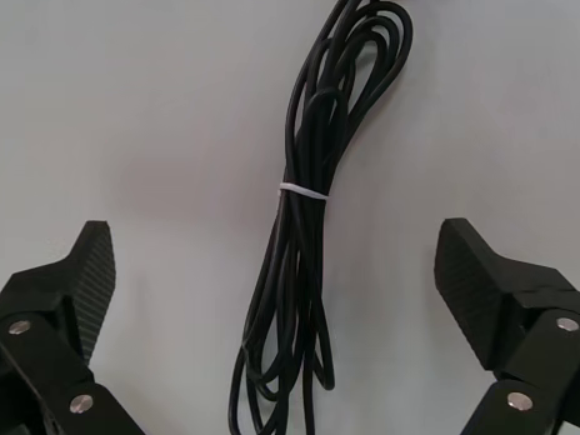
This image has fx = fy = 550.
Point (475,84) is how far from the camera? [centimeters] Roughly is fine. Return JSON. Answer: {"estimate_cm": 17}
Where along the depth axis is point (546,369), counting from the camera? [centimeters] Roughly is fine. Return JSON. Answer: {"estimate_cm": 10}
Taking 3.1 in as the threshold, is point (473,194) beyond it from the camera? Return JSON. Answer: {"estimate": true}
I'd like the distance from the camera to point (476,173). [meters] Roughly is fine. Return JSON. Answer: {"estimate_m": 0.17}
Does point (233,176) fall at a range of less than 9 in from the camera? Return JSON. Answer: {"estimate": true}
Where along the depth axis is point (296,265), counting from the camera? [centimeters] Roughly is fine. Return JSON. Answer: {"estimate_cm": 17}
